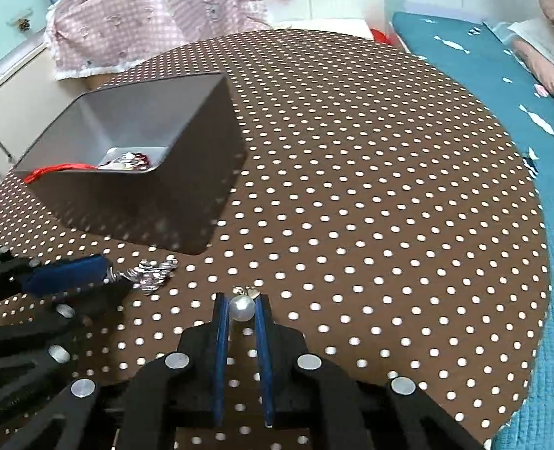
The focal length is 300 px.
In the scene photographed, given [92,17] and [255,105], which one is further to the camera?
[92,17]

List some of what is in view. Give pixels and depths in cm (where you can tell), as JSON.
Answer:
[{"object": "pearl earring", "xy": [241, 308], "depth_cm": 12.0}, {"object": "box", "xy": [141, 163]}]

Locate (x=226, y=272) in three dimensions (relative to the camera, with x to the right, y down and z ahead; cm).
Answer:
(-2.8, 2.6, 16.5)

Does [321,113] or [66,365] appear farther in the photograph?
[321,113]

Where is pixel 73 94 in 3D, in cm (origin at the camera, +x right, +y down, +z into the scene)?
(-75.8, -50.8, 89.5)

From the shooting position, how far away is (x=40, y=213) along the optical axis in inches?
8.75

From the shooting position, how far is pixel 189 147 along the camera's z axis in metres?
0.143

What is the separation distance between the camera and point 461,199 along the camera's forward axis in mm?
172

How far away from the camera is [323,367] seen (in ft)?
0.248

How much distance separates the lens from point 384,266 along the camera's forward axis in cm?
15.5

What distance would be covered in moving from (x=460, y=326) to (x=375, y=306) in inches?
1.88

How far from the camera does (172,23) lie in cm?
71.2

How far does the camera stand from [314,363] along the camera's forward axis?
0.077 metres

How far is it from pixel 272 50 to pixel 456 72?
809 millimetres

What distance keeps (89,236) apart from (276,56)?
0.931 ft

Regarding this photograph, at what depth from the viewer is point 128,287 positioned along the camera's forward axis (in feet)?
0.537

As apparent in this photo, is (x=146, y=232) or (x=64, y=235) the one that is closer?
(x=146, y=232)

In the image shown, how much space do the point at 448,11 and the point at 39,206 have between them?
68.06 inches
